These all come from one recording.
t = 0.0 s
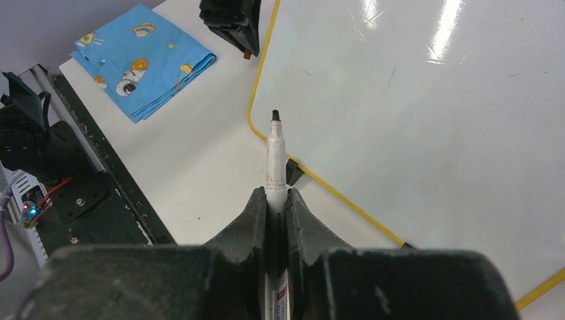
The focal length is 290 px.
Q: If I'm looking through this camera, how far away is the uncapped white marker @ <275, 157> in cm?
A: 12.2
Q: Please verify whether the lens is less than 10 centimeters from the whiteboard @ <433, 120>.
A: No.
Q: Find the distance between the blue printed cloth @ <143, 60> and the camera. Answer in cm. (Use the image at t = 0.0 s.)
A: 53.8
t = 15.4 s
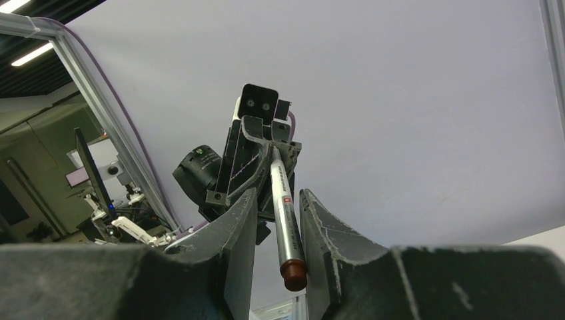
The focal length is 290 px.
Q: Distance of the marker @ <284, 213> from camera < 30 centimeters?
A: Yes.
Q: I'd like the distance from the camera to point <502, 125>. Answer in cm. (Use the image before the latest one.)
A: 21.7
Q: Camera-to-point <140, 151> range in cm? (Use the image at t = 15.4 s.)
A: 75.9
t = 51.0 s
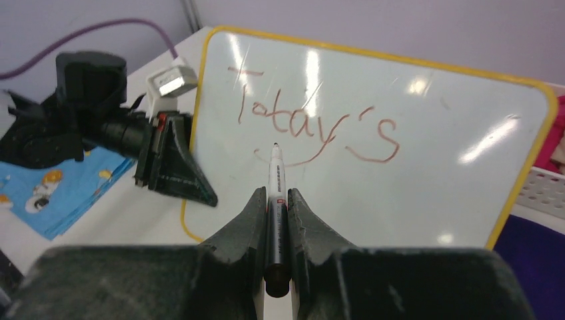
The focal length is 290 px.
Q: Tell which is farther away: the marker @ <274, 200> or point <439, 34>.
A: point <439, 34>
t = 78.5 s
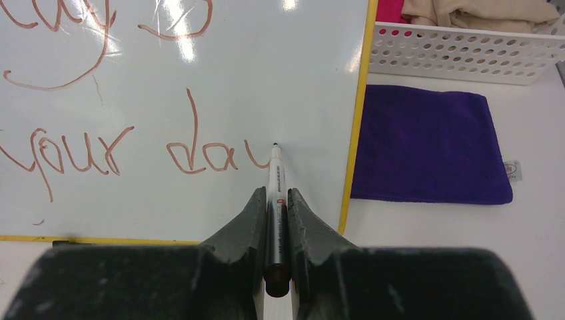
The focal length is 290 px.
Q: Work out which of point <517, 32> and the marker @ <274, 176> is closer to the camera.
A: marker @ <274, 176>
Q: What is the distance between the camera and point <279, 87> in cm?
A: 20.5
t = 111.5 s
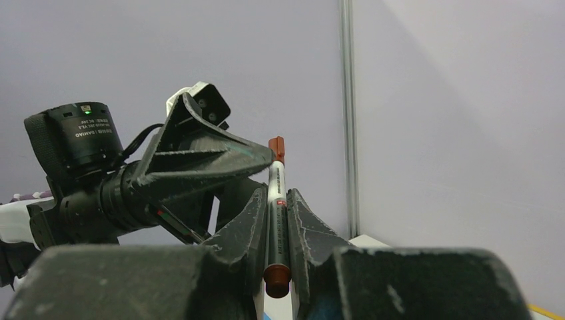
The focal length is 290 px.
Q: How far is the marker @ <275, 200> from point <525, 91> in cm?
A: 66.5
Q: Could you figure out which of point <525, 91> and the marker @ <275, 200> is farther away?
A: point <525, 91>
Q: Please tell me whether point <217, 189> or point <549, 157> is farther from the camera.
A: point <549, 157>
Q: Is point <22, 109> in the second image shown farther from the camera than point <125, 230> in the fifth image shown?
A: Yes.
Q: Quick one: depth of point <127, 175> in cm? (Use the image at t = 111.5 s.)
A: 23.5
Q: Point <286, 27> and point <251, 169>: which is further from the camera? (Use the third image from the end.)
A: point <286, 27>
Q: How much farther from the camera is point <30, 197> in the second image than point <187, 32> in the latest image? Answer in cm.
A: 388.3
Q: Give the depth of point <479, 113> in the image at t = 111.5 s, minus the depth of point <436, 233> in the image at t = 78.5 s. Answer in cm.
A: 34.4
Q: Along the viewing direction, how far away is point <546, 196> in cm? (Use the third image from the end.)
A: 38.9
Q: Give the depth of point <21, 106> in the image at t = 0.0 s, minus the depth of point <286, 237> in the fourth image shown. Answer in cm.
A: 22.6
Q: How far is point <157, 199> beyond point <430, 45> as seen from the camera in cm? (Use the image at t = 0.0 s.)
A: 16.5
